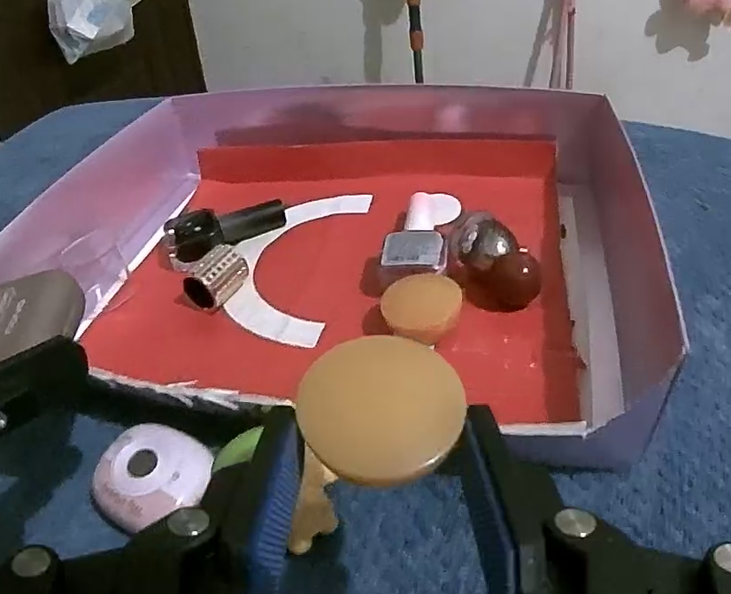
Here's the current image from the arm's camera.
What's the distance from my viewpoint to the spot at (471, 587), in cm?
16.5

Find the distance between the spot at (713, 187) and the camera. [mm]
339

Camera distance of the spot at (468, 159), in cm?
34.7

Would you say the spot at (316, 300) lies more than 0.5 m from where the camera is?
no

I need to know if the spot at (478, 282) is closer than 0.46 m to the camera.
yes

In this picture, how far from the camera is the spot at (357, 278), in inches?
11.7

